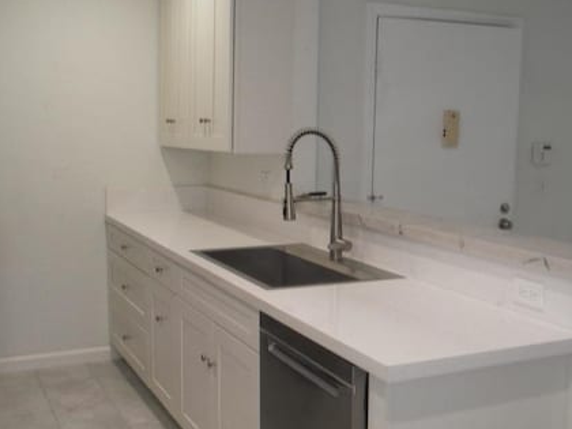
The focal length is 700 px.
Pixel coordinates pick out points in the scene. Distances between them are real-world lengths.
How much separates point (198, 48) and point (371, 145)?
1007mm

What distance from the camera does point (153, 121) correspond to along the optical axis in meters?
4.12

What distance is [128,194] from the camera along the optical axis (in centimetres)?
410

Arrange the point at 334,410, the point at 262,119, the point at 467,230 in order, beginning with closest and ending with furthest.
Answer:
the point at 334,410 < the point at 467,230 < the point at 262,119

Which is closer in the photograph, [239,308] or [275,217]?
[239,308]

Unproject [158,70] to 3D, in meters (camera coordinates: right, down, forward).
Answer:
(-0.75, -0.85, 4.08)

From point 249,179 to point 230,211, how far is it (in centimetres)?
29

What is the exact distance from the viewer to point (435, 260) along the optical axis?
241cm

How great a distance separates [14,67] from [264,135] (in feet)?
5.03

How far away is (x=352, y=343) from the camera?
5.78 ft

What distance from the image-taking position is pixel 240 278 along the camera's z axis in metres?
2.47

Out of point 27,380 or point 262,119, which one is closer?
point 262,119

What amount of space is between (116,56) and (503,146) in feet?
7.38

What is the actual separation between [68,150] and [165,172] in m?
0.58

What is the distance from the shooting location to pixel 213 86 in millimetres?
3313

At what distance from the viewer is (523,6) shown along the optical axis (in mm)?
3981

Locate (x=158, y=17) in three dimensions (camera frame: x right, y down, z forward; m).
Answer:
(-0.74, -1.15, 4.03)

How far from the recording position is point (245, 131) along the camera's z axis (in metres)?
3.20

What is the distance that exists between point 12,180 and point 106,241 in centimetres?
63

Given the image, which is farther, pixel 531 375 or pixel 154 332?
pixel 154 332

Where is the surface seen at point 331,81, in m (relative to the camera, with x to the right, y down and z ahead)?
(0.23, -0.66, 3.48)

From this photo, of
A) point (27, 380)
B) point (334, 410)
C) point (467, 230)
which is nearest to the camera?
point (334, 410)

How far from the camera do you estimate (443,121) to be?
381cm
